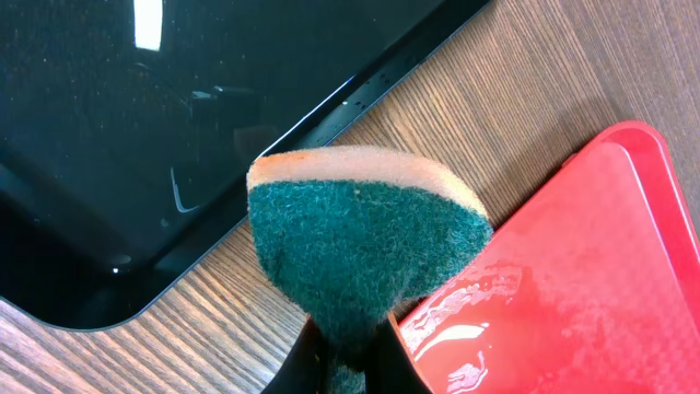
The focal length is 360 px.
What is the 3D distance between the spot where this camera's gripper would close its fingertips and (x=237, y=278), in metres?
0.11

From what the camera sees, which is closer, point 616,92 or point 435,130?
point 435,130

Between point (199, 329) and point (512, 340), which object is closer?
point (199, 329)

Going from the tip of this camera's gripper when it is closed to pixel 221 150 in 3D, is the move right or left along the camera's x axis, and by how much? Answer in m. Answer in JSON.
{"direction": "left", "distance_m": 0.061}

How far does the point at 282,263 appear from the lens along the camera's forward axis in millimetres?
74

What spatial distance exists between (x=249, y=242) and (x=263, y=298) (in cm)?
3.4

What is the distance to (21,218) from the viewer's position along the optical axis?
14.8 cm

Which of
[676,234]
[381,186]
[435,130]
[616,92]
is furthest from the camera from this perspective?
[676,234]

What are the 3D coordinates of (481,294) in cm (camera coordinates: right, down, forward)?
(8.9, 6.6, 24.1)

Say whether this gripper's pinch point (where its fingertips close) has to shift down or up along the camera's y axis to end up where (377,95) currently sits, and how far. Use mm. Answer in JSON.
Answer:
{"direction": "up", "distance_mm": 77}

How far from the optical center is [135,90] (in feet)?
0.50

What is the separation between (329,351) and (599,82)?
263 mm

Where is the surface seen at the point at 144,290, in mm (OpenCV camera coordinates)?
(-85, 38, 146)

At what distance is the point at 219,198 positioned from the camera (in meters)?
0.17

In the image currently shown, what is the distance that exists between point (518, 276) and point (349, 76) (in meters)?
0.18

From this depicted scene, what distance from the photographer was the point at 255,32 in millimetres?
163

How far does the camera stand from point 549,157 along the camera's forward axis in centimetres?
23.7

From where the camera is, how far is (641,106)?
0.25m

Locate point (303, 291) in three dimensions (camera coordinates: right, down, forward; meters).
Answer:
(-0.010, 0.020, 0.074)

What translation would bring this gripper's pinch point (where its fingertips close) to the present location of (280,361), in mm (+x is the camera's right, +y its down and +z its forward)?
(-41, 63, 113)

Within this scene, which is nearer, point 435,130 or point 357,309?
point 357,309

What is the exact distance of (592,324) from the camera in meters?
0.29

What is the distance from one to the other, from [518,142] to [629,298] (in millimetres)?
186

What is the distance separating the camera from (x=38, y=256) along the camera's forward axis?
0.14 metres

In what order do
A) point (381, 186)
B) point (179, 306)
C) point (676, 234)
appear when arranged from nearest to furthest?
point (381, 186) → point (179, 306) → point (676, 234)

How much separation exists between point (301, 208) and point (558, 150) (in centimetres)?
22.8

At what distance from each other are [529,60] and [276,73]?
15.5 centimetres
